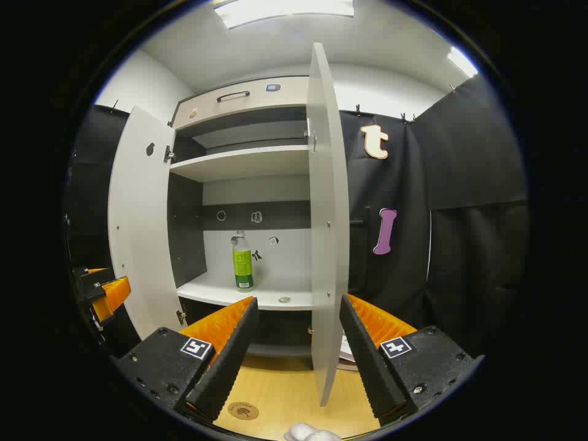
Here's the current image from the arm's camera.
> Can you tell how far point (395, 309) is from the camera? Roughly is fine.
96 cm
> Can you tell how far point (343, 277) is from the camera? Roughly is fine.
18 cm
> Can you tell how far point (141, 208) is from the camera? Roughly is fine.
37 cm
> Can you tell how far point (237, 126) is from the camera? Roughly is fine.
56 cm
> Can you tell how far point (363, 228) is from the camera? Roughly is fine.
96 cm
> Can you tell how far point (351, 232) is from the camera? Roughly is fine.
96 cm
